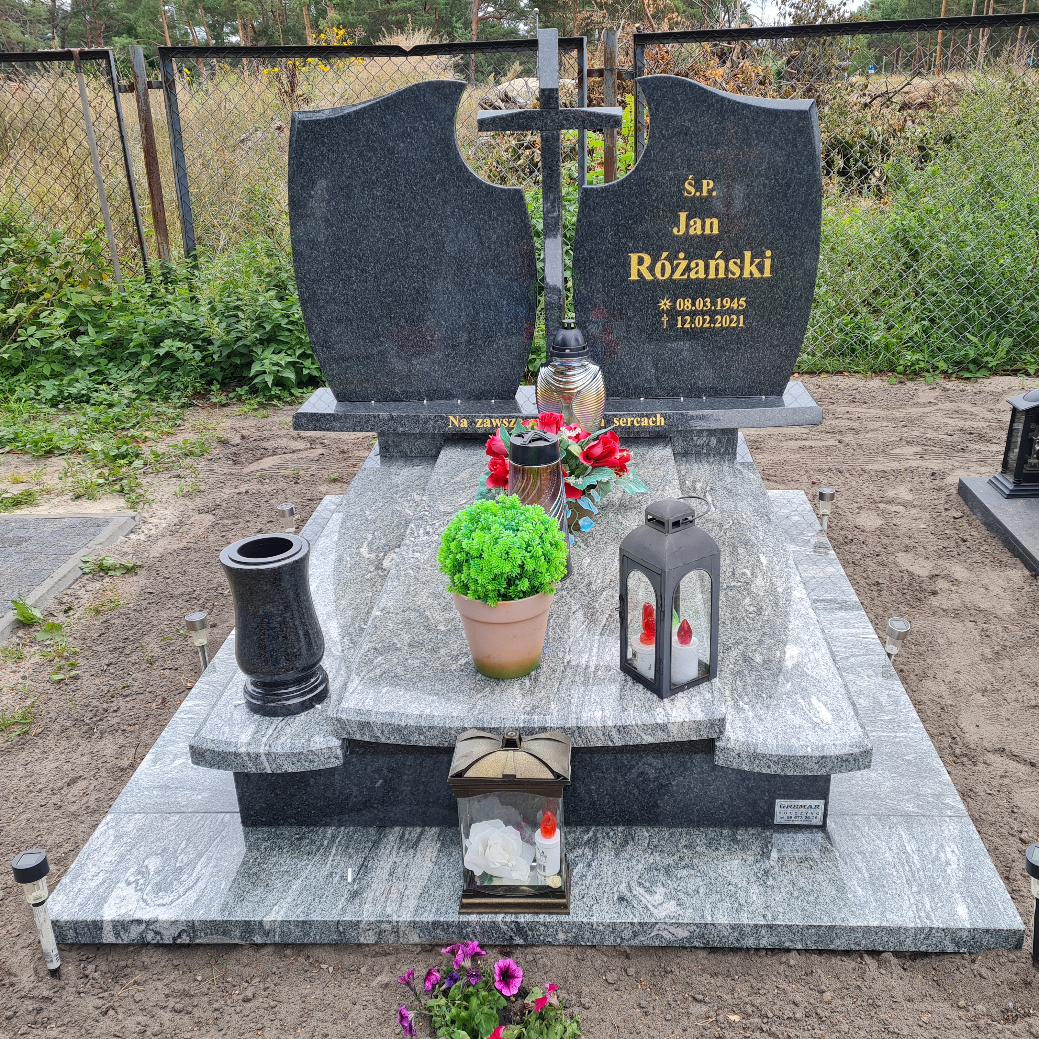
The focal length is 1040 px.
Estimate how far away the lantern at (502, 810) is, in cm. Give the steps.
Endpoints: (513, 729), (513, 912)
Actual size: about 33.8 cm
Size in pixels = 912 - 729 = 183 px
Depth = focal length * actual size / size in pixels = 1040 * 33.8 / 183 = 192.1 cm
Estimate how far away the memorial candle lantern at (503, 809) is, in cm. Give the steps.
Endpoints: (510, 730), (510, 911)
Actual size: about 33.6 cm
Size in pixels = 911 - 730 = 181 px
Depth = focal length * actual size / size in pixels = 1040 * 33.6 / 181 = 193.1 cm
